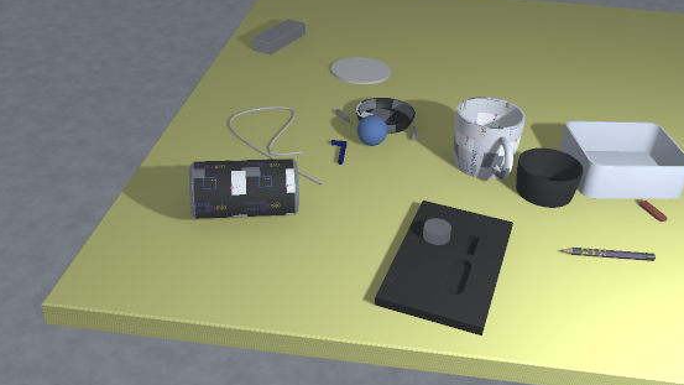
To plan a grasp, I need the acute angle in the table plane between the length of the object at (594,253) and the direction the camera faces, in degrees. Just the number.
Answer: 88
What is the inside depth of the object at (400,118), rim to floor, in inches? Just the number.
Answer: 0.5
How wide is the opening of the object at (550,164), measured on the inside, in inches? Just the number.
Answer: 3.1
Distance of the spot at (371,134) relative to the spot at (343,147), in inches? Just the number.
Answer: 1.7
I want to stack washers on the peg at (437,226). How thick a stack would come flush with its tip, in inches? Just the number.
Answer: 0.6
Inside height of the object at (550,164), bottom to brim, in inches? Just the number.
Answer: 1.6
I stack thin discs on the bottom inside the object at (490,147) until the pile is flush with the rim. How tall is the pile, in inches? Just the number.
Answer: 3.1
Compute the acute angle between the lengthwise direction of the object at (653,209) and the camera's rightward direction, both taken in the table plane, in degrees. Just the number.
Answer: 68
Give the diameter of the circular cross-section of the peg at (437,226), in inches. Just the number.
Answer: 1.2
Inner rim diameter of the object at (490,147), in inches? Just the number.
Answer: 3.2
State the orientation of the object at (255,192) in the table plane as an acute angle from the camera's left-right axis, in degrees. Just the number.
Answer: 8
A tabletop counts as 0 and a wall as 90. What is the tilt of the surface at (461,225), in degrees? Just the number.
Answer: 0
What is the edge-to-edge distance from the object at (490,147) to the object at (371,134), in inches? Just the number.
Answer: 3.7
